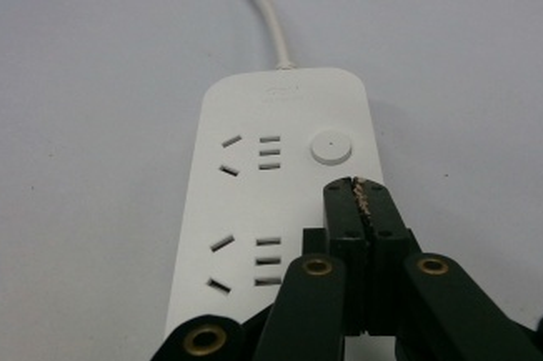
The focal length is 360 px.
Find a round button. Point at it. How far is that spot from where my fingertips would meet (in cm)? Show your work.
Where the fingertips would meet: pixel (349, 220), depth: about 11.2 cm
Round button: pixel (332, 142), depth: about 12.7 cm
Ahead = object depth - fingertip depth = 12.7 - 11.2 = 1.5 cm
Right of the fingertips: about -0.5 cm
Down from the fingertips: about -2.7 cm
Straight-line distance = sqrt(ahead^2 + right^2 + down^2) = sqrt(1.5^2 + (-0.5)^2 + (-2.7)^2) = 3.1 cm
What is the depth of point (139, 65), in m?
0.214
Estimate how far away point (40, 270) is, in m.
0.142
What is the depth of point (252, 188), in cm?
12.1
